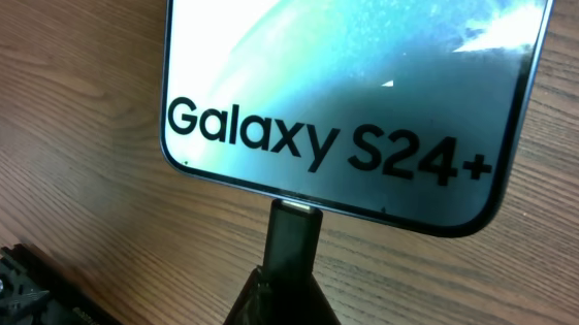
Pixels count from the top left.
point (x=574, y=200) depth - 201 mm
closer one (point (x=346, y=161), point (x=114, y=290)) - point (x=346, y=161)
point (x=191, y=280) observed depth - 300 mm
